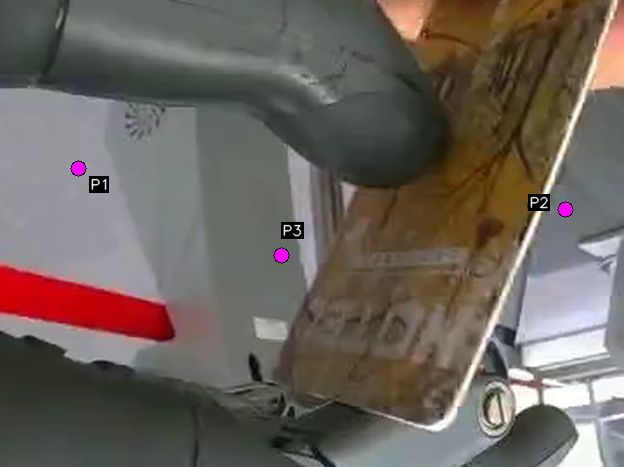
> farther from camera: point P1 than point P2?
no
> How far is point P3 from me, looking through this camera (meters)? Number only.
1.11
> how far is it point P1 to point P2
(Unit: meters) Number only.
1.92
